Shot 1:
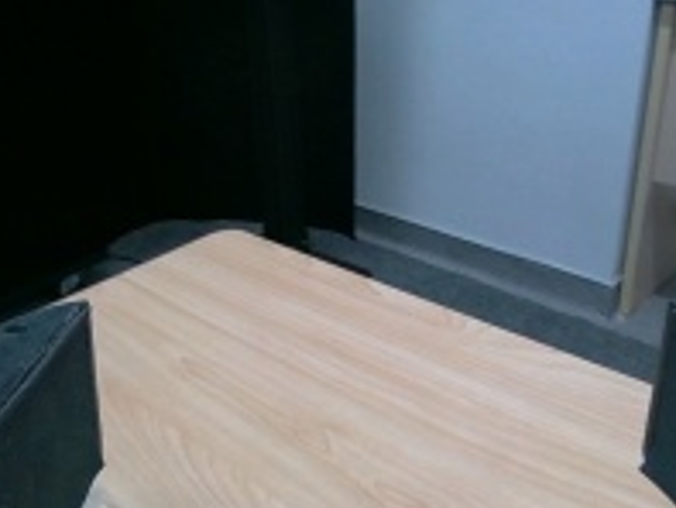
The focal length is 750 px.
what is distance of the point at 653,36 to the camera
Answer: about 1.38 meters
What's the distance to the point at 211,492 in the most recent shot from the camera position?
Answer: about 0.43 meters
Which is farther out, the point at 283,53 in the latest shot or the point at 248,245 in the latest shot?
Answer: the point at 283,53 in the latest shot
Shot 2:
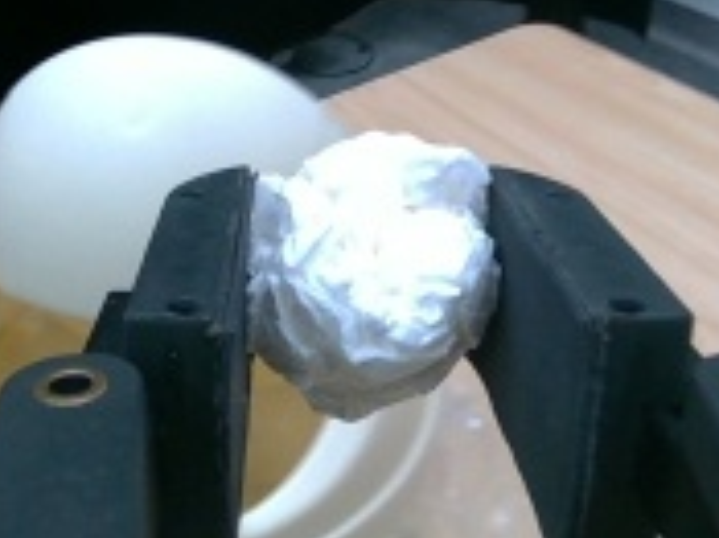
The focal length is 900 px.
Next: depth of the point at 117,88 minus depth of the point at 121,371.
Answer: about 0.12 meters
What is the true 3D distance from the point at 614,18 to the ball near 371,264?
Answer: about 1.71 meters
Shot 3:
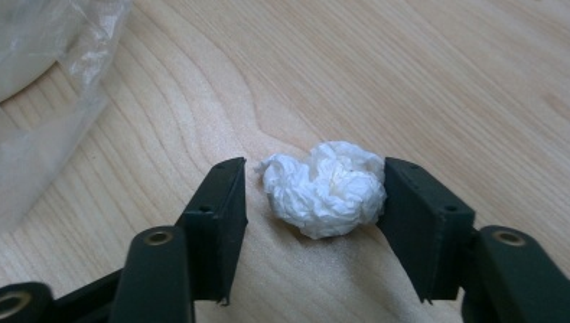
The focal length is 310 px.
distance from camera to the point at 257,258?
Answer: about 0.11 meters
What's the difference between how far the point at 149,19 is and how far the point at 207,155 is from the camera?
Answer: about 0.03 meters
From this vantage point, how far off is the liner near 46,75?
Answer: about 0.13 meters
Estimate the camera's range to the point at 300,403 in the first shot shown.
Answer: about 0.50 meters
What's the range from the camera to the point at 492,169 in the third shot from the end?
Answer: about 1.71 meters
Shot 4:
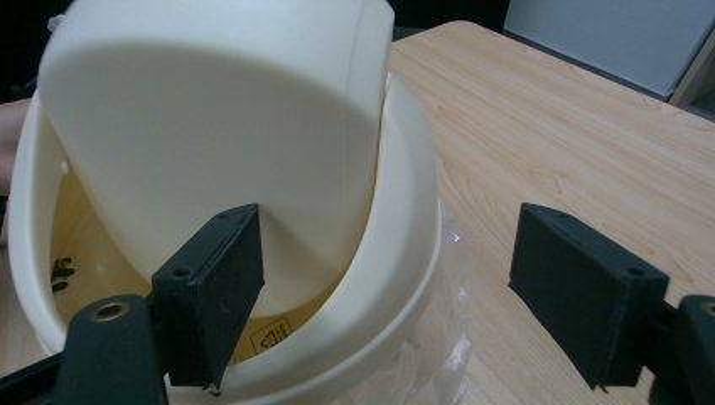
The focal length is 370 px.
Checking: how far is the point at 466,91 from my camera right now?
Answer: about 0.41 meters
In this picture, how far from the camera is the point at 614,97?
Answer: about 0.38 meters
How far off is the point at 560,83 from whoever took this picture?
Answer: about 0.41 meters
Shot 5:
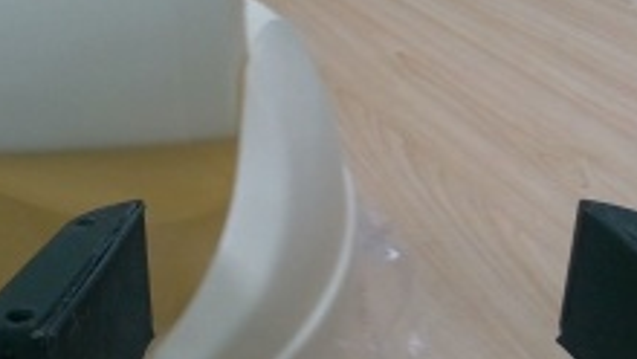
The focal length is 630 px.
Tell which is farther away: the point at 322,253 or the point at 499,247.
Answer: the point at 499,247
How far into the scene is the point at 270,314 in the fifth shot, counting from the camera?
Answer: about 0.11 meters
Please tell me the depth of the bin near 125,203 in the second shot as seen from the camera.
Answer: about 0.19 meters
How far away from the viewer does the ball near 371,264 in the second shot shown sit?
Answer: about 0.09 meters
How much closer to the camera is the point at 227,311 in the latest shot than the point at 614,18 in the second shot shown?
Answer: 1.56 meters
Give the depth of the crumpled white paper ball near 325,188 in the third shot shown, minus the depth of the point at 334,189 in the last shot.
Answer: -0.05 meters
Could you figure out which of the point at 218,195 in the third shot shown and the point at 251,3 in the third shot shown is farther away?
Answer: the point at 251,3 in the third shot shown
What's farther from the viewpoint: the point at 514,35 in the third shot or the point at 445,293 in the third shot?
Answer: the point at 514,35 in the third shot
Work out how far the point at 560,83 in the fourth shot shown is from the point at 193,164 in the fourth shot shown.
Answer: about 0.43 meters
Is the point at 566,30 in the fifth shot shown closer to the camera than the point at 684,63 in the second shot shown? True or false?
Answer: true
